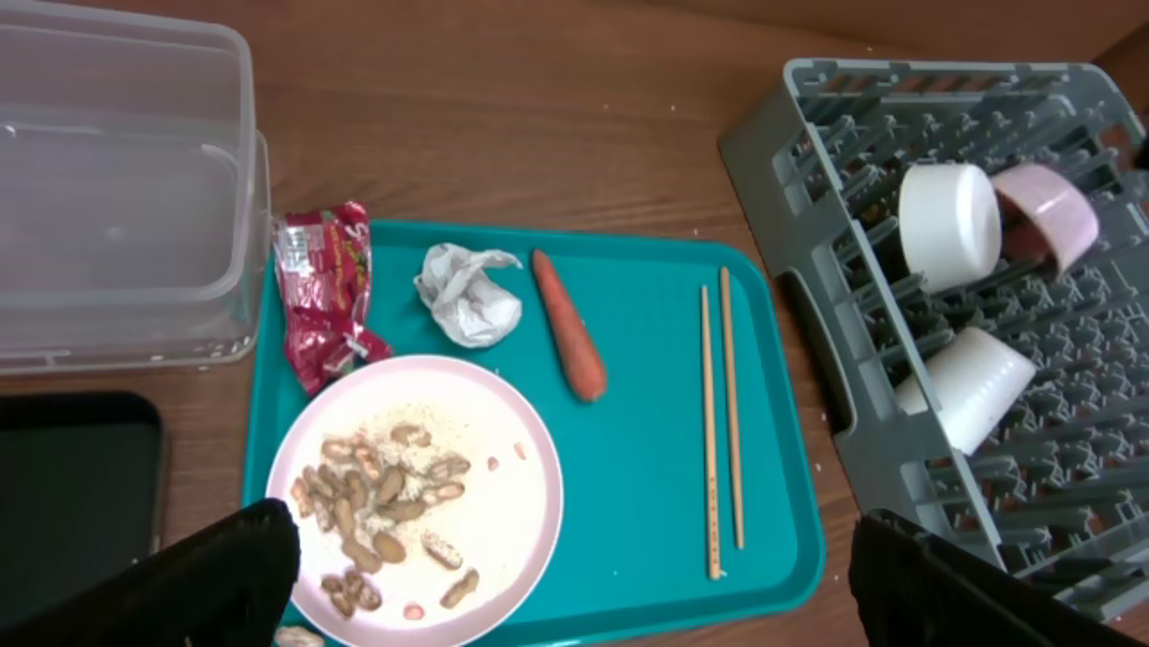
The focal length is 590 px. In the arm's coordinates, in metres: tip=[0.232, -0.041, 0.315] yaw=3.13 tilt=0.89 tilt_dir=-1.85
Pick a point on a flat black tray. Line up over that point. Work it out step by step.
Flat black tray: pixel (74, 486)
Spot straight below the gripper: (423, 555)
Error right in the picture ≈ -0.203 m
Error up in the picture ≈ 0.036 m
Picture right, in the arm's axes = (cos(yaw), sin(yaw)) = (cos(3.13), sin(3.13)) = (-1.000, 0.012)
Picture up, in the arm's axes = (-sin(yaw), cos(yaw)) = (-0.012, -1.000)
Move = error right · picture right + error up · picture up = -0.203 · (-1.000, 0.012) + 0.036 · (-0.012, -1.000) = (0.203, -0.038) m
Goal = tip + move = (0.232, -0.041) + (0.203, -0.038) = (0.435, -0.079) m
Length of the move = √(0.203² + (-0.038)²) = 0.207 m
Lined up to begin with (within 0.02 m)? 0.207 ≥ 0.02, so no
